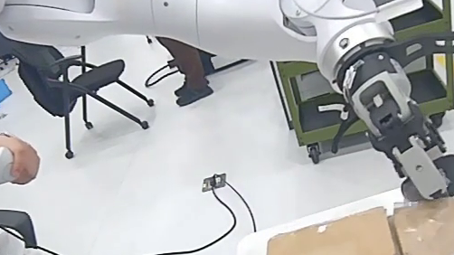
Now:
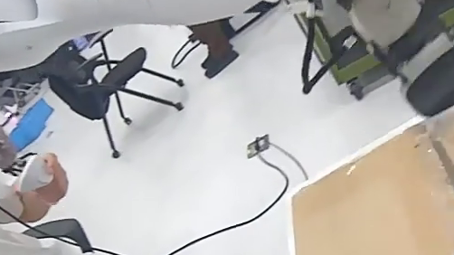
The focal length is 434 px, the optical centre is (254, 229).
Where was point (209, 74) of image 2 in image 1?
[180, 102]
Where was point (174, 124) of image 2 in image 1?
[136, 140]
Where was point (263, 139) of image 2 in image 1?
[220, 177]
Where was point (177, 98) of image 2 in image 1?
[144, 116]
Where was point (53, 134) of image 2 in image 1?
[6, 117]
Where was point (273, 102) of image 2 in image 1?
[236, 145]
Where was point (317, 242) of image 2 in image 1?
out of view
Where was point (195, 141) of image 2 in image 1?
[153, 161]
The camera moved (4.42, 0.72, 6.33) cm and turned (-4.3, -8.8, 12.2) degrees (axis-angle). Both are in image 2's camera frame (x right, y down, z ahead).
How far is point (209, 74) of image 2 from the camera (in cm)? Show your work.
Match in image 1: (180, 102)
Lens distortion: small
With the camera's turn undone = (180, 102) rotated by (4.3, 8.8, -12.2) degrees = (217, 81)
Disparity in x = 217 - 209 = 8 px, too small to triangulate
Depth by eye ≈ 277.0 cm
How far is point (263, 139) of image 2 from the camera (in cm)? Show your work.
Match in image 1: (220, 177)
Lens distortion: small
With the camera's turn undone = (220, 177) rotated by (4.3, 8.8, -12.2) degrees = (272, 145)
Disparity in x = 272 - 263 = 9 px, too small to triangulate
Depth by eye ≈ 197.0 cm
